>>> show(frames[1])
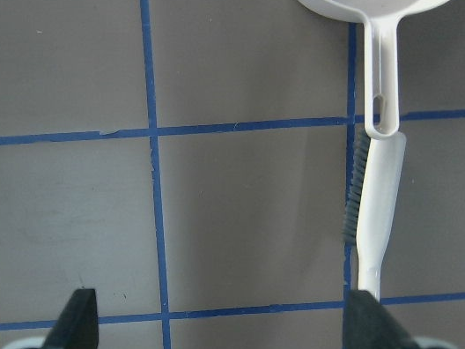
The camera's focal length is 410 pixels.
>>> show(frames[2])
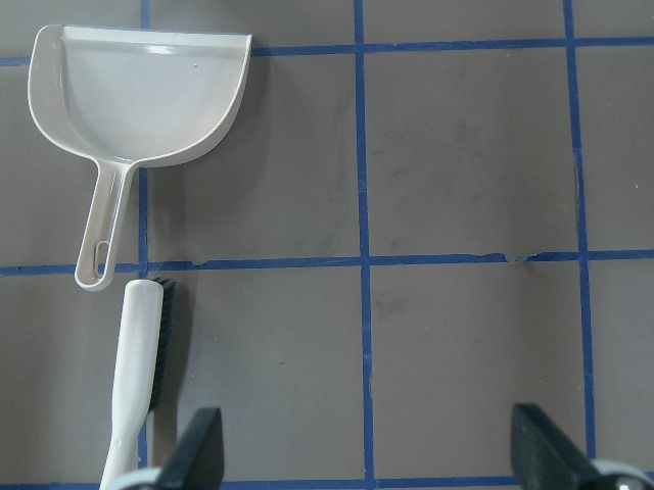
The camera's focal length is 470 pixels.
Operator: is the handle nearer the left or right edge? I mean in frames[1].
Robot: right
